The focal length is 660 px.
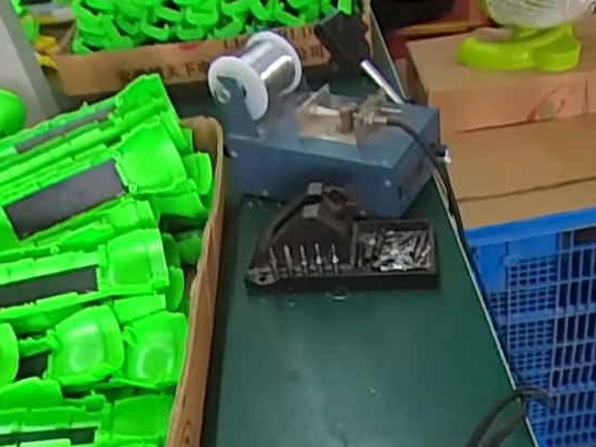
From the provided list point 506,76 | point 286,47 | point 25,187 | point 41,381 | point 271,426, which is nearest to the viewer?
point 41,381

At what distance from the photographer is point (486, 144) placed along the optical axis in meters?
1.091

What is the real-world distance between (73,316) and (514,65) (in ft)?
2.796

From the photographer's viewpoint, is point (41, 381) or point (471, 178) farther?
point (471, 178)

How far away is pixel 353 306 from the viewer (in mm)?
536

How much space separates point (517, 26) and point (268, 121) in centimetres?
61.8

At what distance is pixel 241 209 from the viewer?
67.5 centimetres

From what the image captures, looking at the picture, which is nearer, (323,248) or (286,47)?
(323,248)

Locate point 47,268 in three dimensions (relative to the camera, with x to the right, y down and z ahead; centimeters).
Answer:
(-17.4, 3.2, 46.9)

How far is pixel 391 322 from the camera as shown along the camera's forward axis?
519 mm

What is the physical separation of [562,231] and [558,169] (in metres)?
0.317

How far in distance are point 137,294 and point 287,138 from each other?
231 mm

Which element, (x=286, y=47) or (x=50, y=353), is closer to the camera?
(x=50, y=353)

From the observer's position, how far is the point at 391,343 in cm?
49.7

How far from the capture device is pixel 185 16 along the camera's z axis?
844 millimetres

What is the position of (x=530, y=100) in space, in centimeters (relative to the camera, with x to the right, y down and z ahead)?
(38.0, -20.1, 105.8)

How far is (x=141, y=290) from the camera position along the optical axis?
0.454m

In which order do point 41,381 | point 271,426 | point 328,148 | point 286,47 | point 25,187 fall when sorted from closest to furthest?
1. point 41,381
2. point 271,426
3. point 25,187
4. point 328,148
5. point 286,47

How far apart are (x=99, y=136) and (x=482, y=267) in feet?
1.859

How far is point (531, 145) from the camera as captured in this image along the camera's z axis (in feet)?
3.635

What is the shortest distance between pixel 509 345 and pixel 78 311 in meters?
0.741

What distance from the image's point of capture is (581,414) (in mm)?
1112

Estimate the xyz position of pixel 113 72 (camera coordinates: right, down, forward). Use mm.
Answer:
(-237, -194, 860)
